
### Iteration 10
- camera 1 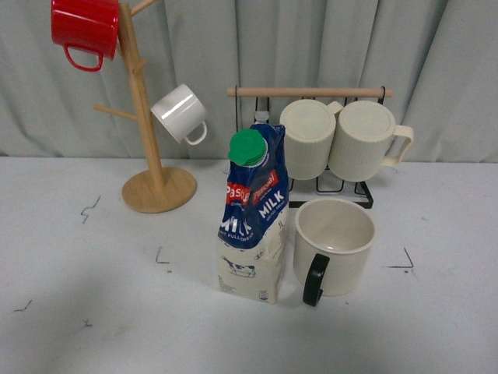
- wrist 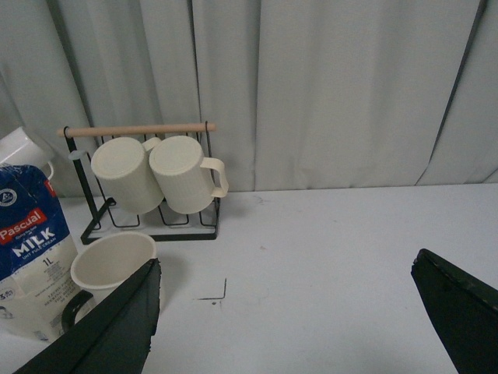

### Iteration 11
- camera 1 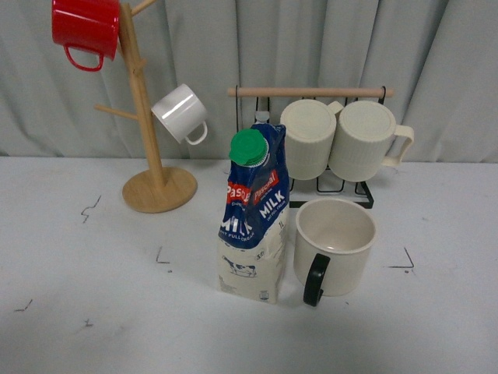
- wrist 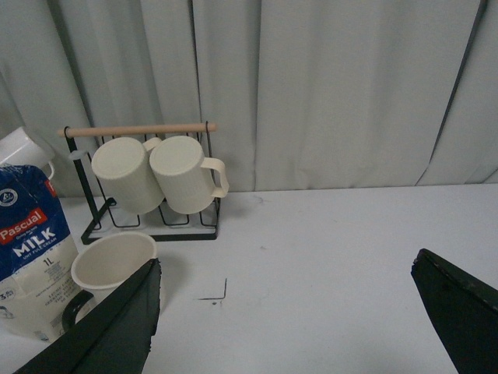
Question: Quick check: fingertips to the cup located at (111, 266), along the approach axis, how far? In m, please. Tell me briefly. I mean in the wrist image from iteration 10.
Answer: Close to 0.218 metres.

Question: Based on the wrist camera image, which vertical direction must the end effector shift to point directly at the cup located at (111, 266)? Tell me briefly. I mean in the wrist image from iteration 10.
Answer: Needs to go down.

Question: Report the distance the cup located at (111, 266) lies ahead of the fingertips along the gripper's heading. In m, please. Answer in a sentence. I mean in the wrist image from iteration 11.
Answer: That'd be 0.218 metres.

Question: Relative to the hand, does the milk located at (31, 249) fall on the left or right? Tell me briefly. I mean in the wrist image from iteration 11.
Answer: Left for the milk located at (31, 249).

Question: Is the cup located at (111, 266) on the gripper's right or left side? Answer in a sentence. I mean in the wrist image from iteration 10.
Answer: Pretty sure it's left.

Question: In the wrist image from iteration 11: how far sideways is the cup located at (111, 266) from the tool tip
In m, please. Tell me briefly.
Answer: 0.186 metres to the left, more or less.

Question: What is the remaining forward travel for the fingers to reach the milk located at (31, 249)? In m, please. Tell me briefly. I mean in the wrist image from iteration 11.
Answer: Roughly 0.150 metres ahead of the tips.

